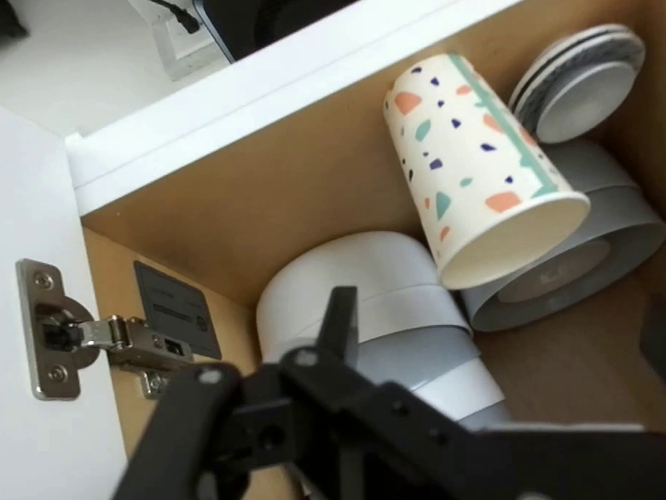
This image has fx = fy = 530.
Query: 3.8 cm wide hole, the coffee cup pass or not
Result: nope
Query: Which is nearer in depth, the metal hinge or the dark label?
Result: The metal hinge sits closer.
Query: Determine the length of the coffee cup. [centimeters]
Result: Roughly 12.7 cm at its longest.
